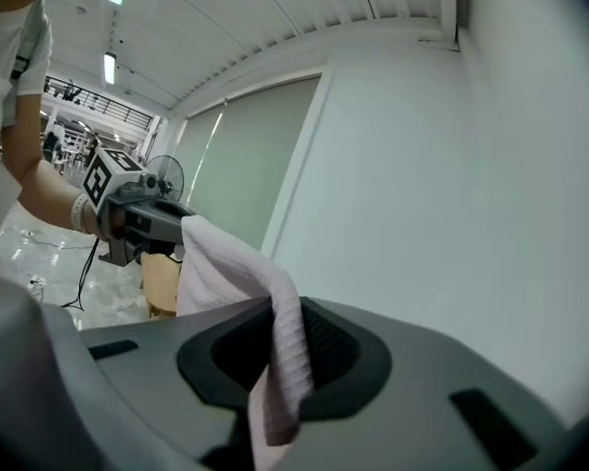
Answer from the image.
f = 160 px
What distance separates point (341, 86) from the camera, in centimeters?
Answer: About 79.3 centimeters.
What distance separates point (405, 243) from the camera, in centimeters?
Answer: About 63.2 centimeters.
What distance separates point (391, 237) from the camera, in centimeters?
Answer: About 66.5 centimeters.
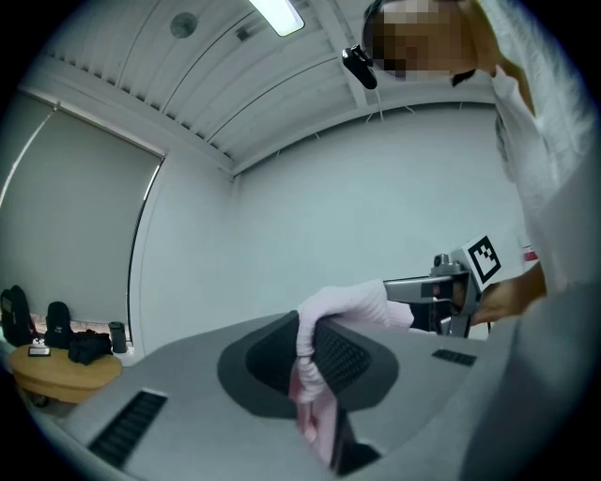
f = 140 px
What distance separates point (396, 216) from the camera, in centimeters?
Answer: About 90.1 centimeters.
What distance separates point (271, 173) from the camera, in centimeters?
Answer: About 159.8 centimeters.
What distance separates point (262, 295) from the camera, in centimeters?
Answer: About 130.7 centimeters.
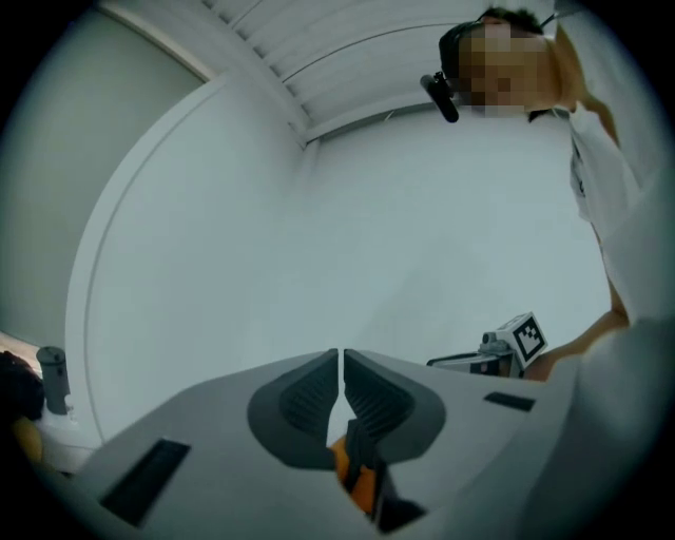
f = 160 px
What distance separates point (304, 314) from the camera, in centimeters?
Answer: About 85.1 centimeters.
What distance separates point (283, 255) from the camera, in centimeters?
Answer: About 104.8 centimeters.
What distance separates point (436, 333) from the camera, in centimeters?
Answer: About 55.7 centimeters.
